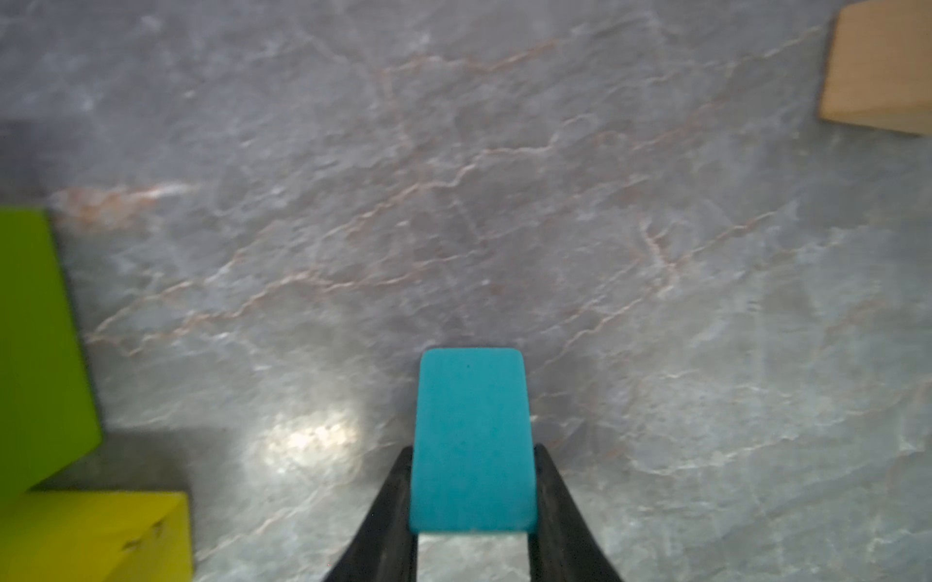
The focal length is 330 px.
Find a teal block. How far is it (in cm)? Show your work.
Location: (451, 479)
Edge pixels: (414, 440), (531, 439)
Span in pixels = sqrt((531 - 414)^2 + (440 - 439)^2) = 117 px
True span ≈ 2.8 cm
Distance = focal length * true span / span in pixels = 330 * 2.8 / 117 = 7.9 cm
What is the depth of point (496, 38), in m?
0.090
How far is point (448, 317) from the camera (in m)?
0.097
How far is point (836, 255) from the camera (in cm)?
10.8
